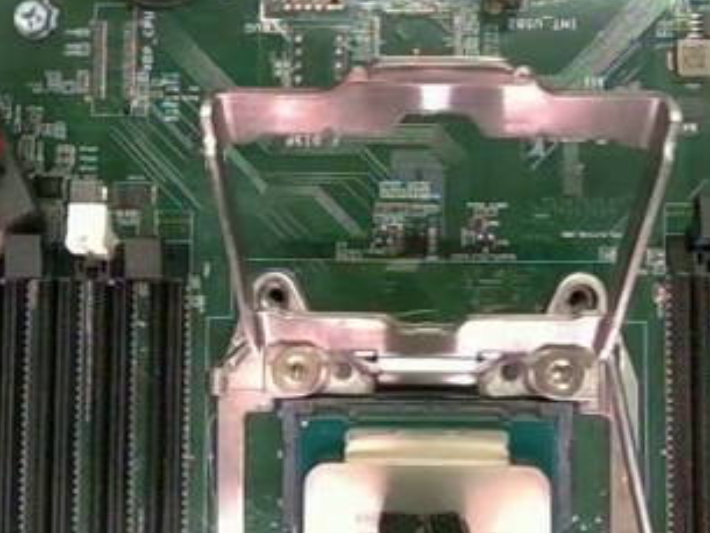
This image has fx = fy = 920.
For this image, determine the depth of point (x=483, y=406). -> 164 millimeters or so.
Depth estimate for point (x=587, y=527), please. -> Depth: 168 millimeters.
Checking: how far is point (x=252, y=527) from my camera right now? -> About 171 millimeters from the camera.
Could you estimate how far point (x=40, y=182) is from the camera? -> Close to 173 millimeters.
